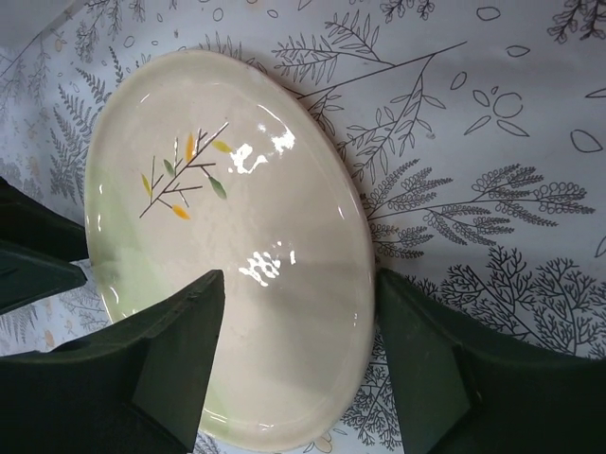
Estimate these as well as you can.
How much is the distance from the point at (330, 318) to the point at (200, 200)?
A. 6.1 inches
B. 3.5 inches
B.

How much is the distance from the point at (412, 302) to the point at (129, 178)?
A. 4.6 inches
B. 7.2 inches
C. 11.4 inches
B.

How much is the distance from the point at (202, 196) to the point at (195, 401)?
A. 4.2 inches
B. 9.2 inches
A.

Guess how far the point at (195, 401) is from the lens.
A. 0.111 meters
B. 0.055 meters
A.

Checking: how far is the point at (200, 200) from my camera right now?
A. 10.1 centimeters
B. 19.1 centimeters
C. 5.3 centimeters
B.

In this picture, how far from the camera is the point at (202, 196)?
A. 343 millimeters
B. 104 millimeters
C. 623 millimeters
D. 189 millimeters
D.

